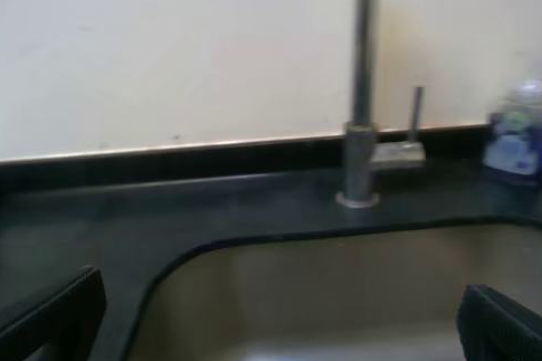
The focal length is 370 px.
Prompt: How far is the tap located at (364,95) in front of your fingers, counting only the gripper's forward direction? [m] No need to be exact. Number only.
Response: 0.33

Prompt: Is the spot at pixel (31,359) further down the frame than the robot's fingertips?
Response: yes

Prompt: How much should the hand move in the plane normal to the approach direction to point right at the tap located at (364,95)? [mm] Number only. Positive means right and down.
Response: [87, 47]

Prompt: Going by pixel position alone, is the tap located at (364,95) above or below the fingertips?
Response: above

